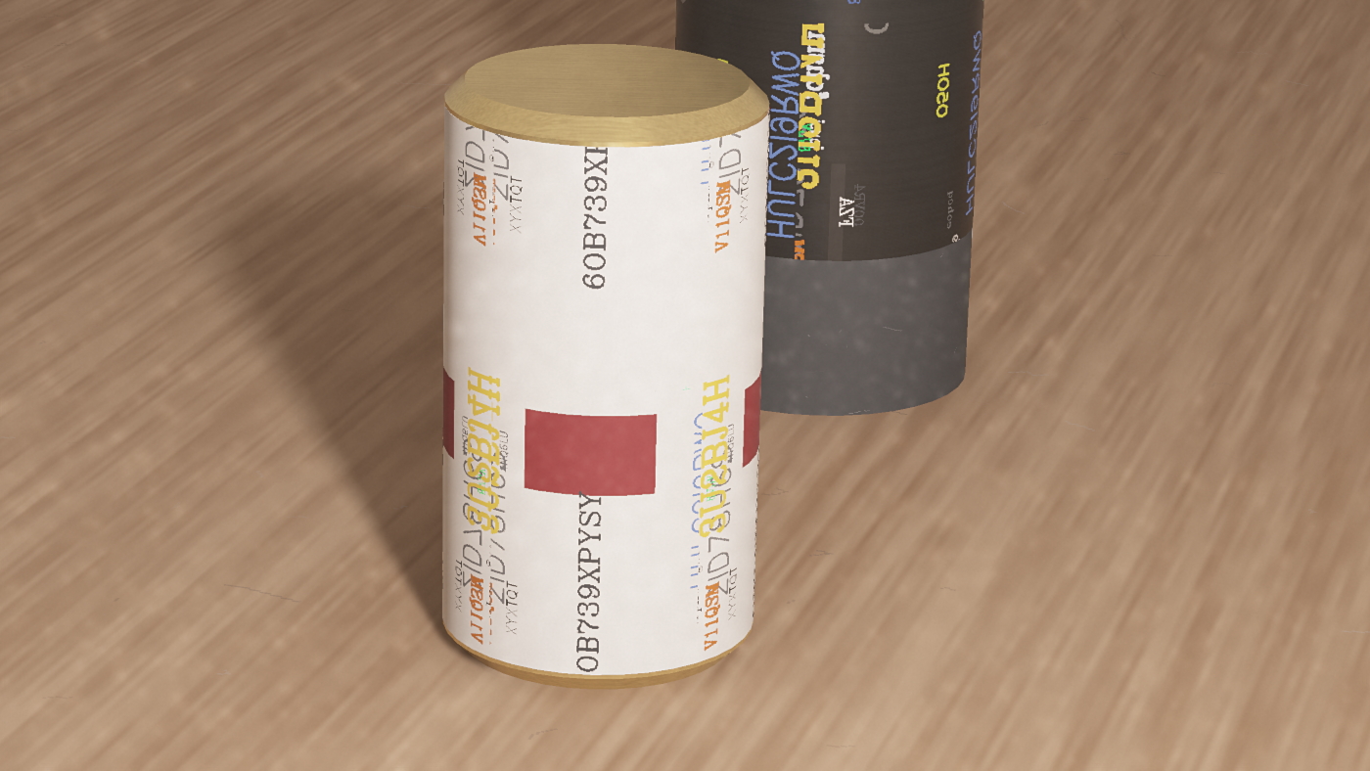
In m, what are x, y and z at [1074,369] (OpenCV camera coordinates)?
(0.100, -0.004, 1.023)

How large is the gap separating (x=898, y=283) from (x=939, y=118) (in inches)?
1.64

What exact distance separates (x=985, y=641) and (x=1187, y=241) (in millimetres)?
307

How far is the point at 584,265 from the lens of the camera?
31.02 inches

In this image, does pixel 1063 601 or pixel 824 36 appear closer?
pixel 1063 601

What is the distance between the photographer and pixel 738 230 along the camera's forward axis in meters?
0.800

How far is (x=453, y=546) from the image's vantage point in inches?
32.60

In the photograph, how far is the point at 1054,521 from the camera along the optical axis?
92.0cm

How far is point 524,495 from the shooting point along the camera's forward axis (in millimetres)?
807

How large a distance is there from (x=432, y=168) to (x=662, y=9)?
8.47 inches

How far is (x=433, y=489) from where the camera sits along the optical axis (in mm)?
929

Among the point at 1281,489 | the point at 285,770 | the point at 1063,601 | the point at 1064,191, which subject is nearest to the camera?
the point at 285,770

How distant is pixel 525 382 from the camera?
79.9 centimetres

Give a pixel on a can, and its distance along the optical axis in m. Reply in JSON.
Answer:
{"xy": [602, 362], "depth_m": 0.794}

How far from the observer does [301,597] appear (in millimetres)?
865

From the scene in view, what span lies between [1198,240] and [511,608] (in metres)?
0.374

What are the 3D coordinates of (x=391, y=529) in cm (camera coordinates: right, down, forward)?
(-6.6, 3.3, 90.5)

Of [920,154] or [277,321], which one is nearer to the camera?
[920,154]
